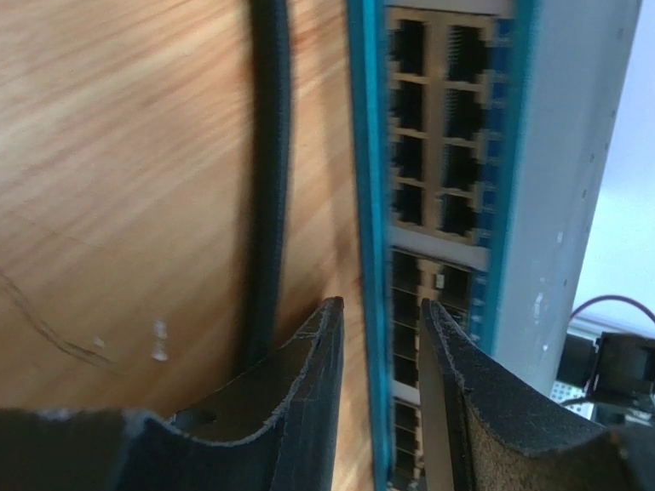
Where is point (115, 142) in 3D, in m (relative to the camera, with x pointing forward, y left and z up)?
(0.084, 0.030, 0.015)

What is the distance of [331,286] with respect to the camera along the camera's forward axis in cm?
15.5

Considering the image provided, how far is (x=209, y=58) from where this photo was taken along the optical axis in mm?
95

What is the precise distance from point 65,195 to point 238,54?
0.040m

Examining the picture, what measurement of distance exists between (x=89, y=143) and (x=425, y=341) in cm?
7.5

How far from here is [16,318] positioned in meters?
0.077

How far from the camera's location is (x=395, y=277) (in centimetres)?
16.8

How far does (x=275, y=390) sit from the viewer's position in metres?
0.086

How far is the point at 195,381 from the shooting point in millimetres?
113

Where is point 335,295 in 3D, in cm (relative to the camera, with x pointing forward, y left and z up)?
(15.9, -0.3, -1.4)

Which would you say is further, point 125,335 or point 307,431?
point 125,335

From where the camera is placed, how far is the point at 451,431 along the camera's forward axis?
2.73 inches

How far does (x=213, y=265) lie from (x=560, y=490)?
82 mm

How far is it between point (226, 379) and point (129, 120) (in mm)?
61

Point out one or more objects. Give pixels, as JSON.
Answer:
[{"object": "black cable", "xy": [267, 149]}]

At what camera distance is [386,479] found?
0.743ft

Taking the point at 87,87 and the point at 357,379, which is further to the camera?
the point at 357,379

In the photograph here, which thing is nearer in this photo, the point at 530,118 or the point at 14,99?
the point at 14,99
